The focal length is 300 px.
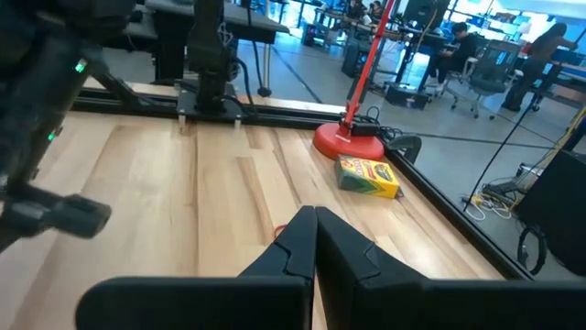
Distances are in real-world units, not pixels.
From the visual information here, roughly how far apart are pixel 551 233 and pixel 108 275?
2520 mm

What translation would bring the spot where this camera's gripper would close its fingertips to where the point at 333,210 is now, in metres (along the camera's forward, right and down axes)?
(0.328, 0.053, 0.045)

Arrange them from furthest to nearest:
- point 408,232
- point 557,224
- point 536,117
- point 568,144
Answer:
point 536,117 → point 568,144 → point 557,224 → point 408,232

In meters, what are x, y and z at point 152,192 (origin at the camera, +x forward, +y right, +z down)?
(0.387, -0.181, 0.034)

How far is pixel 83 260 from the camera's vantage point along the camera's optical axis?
0.934ft

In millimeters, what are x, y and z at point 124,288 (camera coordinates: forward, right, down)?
(34, -19, 14)

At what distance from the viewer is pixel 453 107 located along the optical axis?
4559 mm

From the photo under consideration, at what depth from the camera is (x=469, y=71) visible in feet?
13.888

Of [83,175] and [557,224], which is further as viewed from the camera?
[557,224]

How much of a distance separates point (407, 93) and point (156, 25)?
375.1 cm

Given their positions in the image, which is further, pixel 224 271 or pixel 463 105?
pixel 463 105

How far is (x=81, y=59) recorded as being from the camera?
22.3cm

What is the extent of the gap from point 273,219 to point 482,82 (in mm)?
4833

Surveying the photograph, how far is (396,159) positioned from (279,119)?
0.259 metres

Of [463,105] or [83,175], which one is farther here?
[463,105]

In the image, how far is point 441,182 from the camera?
95.48 inches

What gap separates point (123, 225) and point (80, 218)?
11.6cm

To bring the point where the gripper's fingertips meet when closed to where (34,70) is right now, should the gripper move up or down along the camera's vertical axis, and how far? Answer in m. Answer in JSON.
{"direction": "up", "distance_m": 0.085}

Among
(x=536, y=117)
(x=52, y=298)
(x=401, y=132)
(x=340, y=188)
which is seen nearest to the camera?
(x=52, y=298)

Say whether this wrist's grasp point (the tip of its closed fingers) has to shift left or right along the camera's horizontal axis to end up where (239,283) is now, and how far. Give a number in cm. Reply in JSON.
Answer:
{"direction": "left", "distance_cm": 1.6}

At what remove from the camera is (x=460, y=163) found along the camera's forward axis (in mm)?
2859

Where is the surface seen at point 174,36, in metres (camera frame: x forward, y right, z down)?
(0.920, -0.363, -0.409)

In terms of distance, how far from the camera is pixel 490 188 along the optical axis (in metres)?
2.390

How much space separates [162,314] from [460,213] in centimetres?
52.5

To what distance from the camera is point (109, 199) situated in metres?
0.361

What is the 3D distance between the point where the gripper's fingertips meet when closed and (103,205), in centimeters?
21.0

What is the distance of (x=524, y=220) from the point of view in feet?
6.929
